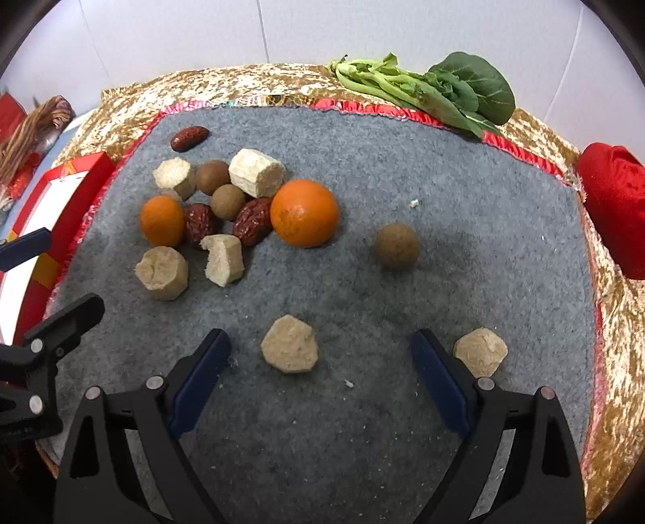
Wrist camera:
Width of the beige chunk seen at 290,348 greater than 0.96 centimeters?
yes
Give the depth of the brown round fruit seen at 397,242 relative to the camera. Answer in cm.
~10.2 centimeters
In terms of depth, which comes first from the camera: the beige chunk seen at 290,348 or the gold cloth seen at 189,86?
the beige chunk
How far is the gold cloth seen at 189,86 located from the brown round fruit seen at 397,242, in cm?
~29.7 centimeters
